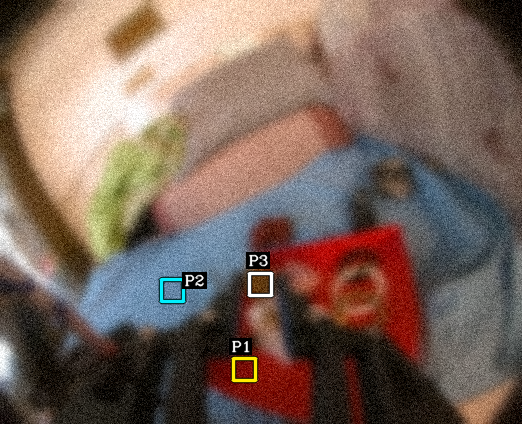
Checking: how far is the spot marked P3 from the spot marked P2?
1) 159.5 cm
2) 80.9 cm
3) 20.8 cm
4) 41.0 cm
4
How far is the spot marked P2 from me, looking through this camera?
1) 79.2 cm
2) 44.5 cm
2
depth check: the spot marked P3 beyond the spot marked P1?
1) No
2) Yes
1
